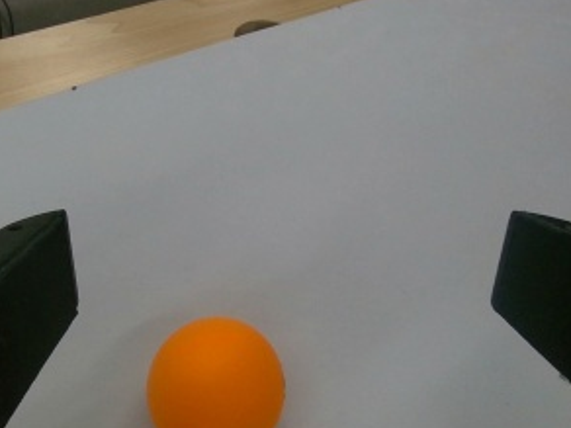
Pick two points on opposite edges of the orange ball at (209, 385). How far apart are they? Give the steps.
True size: about 3.9 cm
Opposite edges: (147, 385), (284, 385)
Size in the image = 284 - 147 = 137 px
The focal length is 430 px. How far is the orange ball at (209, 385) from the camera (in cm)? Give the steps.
Distance = focal length * true size / size in the image = 430 * 3.9 / 137 = 12.2 cm
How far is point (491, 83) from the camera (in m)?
0.272
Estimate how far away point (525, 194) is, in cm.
21.4
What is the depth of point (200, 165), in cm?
20.9
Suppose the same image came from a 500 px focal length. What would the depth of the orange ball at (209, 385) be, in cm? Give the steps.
Distance = focal length * true size / size in the image = 500 * 3.9 / 137 = 14.2 cm
